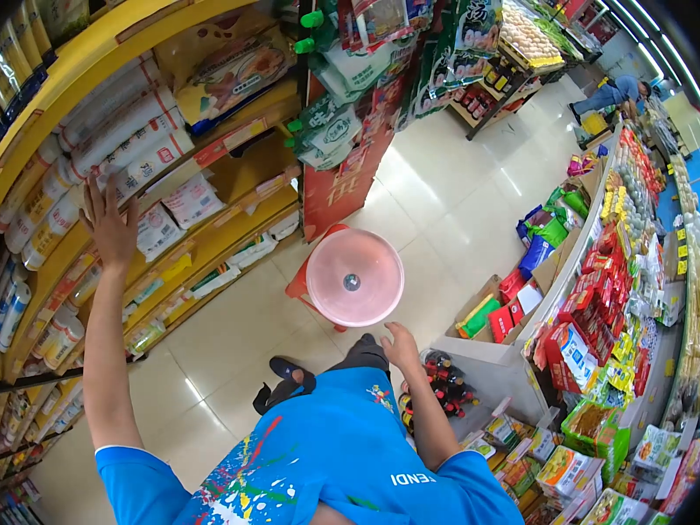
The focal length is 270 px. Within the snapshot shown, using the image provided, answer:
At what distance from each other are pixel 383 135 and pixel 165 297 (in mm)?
986

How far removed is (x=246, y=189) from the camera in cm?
67.9

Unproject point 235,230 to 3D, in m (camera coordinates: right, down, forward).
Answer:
(-0.406, -0.117, 0.902)

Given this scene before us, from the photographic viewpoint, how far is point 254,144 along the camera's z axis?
2.234 feet

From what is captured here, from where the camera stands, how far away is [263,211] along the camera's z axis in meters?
0.93

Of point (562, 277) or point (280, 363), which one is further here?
point (280, 363)

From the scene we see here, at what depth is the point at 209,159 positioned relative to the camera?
427 mm

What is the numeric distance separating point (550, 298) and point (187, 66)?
1.24 metres

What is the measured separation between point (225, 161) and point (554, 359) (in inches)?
47.54

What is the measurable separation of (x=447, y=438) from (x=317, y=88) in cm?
68.1

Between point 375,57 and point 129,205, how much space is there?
0.47 metres

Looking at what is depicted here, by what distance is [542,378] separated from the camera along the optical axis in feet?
2.28

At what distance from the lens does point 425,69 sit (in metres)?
0.49

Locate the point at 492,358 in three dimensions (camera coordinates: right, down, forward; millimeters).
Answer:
(574, 375, 924)

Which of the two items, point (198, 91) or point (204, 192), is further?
point (204, 192)

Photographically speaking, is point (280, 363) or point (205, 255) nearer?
point (205, 255)

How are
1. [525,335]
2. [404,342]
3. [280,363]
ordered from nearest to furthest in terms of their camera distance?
[404,342] → [525,335] → [280,363]

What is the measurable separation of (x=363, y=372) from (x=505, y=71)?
1948 millimetres

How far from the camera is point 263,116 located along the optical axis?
0.44 m

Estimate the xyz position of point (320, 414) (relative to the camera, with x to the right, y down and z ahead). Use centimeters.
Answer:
(-4.2, 23.1, 36.3)

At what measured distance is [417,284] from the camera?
5.042 feet

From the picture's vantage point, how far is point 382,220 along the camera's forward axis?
5.195 feet

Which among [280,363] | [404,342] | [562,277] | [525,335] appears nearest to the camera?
[404,342]
